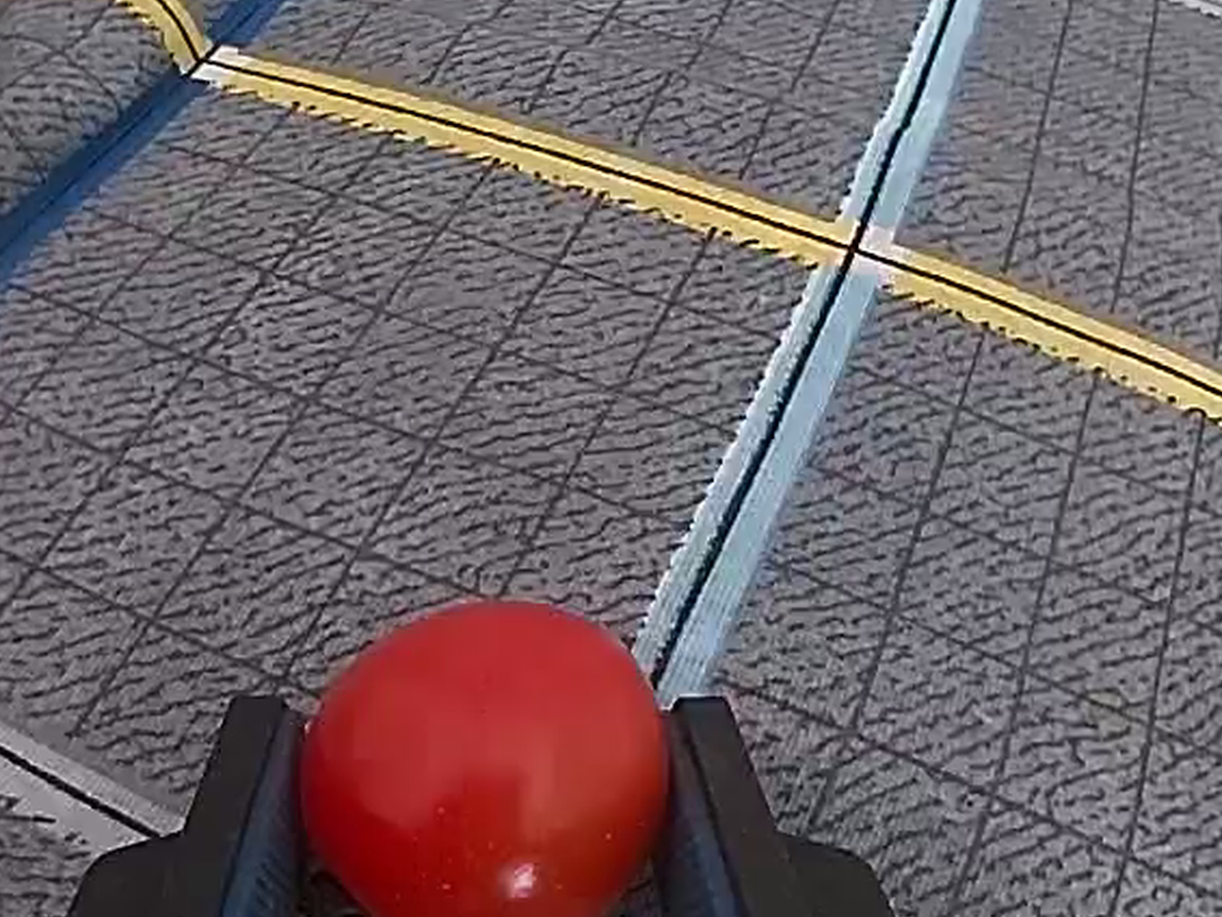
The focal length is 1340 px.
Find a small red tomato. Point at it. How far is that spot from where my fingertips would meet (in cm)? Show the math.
Where the fingertips would meet: pixel (477, 756), depth ~ 12.9 cm
Small red tomato: pixel (481, 775), depth ~ 10.1 cm
Forward = object depth - fingertip depth = 10.1 - 12.9 = -2.8 cm
Right of the fingertips ~ 0.0 cm
Down from the fingertips ~ -0.6 cm
Total distance = sqrt(forward**2 + right**2 + down**2) = sqrt((-2.8)**2 + 0.0**2 + (-0.6)**2) = 2.9 cm
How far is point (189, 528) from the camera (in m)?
0.146
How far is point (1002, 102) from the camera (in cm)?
19.6
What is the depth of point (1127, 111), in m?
0.195
